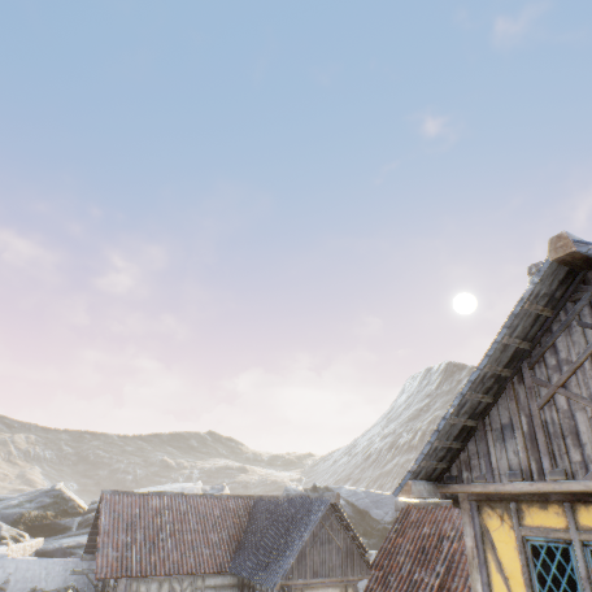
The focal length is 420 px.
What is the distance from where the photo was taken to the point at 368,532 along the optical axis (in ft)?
104

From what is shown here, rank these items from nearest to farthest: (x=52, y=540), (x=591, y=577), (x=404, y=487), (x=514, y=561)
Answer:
(x=591, y=577)
(x=514, y=561)
(x=404, y=487)
(x=52, y=540)

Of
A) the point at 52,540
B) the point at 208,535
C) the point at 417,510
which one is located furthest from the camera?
the point at 52,540

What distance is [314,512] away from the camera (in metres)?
16.5

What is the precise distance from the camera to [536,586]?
218 inches

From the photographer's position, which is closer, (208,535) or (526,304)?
(526,304)

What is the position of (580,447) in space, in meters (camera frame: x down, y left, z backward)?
(1.94, -3.62, -5.28)

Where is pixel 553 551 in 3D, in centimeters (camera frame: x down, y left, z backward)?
(340, -341, -547)

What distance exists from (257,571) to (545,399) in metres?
14.6

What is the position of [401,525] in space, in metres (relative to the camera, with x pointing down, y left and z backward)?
(7.53, -3.45, -13.42)

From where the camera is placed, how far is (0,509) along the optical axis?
30.9 metres

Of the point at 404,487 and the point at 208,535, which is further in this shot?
the point at 208,535

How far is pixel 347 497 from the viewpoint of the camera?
3509cm

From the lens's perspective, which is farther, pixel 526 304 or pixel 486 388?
pixel 486 388

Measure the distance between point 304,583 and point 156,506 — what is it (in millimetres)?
8105

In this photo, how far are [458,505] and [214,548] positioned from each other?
1502 cm

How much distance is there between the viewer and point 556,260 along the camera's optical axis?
552 centimetres

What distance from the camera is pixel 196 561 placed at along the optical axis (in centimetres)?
1744

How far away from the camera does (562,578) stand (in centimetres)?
530

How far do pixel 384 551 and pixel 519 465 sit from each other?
356 inches

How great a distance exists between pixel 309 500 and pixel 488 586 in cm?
1270

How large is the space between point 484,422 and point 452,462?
0.90m

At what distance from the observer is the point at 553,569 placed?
5415 millimetres
